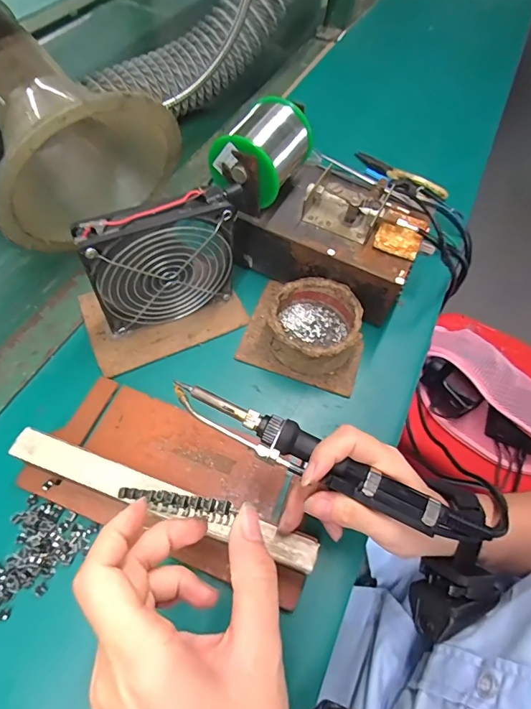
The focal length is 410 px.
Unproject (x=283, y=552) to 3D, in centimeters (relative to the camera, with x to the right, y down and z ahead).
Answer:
(1.1, 12.3, 27.3)

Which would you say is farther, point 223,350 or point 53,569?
point 223,350

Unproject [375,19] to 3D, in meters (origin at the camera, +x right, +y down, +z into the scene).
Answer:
(0.166, -0.505, 0.588)

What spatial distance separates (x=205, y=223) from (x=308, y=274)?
0.395ft

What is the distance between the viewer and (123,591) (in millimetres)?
169

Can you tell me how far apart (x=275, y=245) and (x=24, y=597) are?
0.330 metres

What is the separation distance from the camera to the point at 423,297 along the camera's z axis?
17.32 inches

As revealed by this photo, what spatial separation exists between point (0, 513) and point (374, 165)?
1.786ft

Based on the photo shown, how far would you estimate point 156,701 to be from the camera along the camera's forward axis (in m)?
0.153

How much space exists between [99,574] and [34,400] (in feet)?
0.741

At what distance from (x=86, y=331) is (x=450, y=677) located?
36.9 cm

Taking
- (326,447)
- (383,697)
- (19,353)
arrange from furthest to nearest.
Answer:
(19,353) > (383,697) > (326,447)

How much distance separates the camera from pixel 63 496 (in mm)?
308

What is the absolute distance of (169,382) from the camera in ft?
1.182

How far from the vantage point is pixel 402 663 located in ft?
1.116

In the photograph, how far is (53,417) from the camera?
1.119ft

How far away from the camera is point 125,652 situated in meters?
0.158

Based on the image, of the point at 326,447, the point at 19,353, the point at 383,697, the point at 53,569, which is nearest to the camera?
the point at 326,447

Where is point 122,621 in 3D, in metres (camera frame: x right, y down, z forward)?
(-0.054, 0.099, 0.163)

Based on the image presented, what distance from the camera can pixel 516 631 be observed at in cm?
25.0

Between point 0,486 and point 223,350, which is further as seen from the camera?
point 223,350

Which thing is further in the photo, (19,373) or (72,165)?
(72,165)

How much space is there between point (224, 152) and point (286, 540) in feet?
0.983
